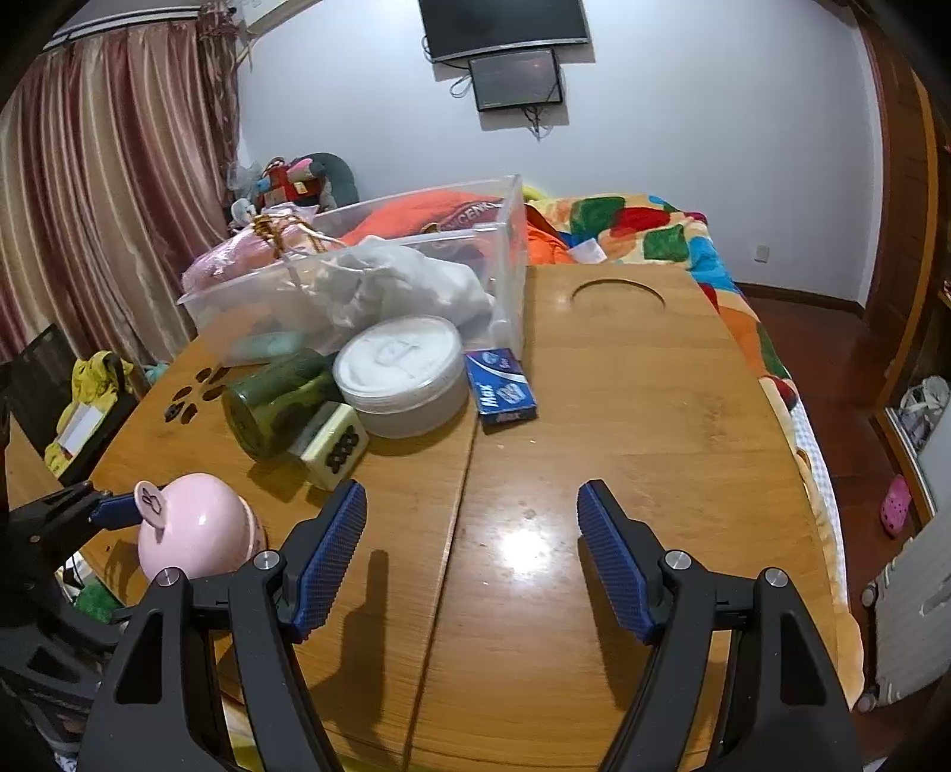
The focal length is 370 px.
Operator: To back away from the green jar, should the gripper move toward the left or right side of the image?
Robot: right
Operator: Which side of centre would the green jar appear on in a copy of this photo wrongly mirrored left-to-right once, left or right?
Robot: right
